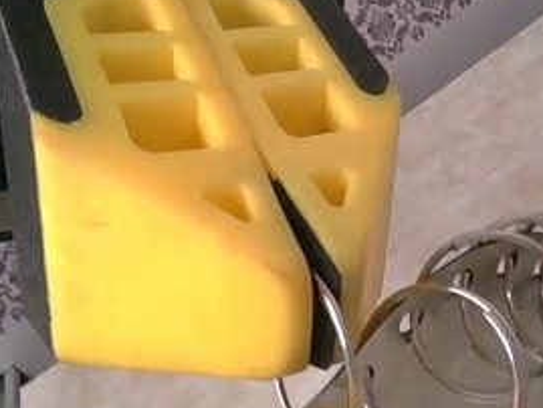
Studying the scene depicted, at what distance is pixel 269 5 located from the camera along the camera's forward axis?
123 millimetres

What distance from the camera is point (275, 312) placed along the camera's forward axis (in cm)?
8.9

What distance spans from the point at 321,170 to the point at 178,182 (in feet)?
0.06

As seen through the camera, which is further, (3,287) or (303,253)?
(3,287)

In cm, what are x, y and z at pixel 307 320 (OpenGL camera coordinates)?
(0.4, -1.3, -9.0)

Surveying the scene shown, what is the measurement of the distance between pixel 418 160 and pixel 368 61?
57.1 cm

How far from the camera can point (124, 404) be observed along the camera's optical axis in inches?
24.38

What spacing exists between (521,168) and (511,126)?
0.07 metres

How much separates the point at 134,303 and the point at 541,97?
613 mm

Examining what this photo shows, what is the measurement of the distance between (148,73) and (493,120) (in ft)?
1.95

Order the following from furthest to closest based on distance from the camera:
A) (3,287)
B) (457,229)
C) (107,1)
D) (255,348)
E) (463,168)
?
(3,287), (463,168), (457,229), (107,1), (255,348)

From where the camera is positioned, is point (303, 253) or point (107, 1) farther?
point (107, 1)

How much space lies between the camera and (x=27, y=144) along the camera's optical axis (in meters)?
0.10

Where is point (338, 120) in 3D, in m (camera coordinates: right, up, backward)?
(0.009, 0.012, -0.110)

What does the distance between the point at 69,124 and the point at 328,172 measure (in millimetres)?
32

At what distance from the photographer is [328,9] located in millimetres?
126

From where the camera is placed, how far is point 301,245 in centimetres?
9.3

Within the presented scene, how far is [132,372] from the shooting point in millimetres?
652

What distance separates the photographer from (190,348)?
9.6cm

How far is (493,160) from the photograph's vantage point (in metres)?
0.62

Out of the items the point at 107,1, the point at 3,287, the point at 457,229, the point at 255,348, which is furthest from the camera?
the point at 3,287

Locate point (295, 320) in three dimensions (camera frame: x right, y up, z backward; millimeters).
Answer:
(3, -13, -89)
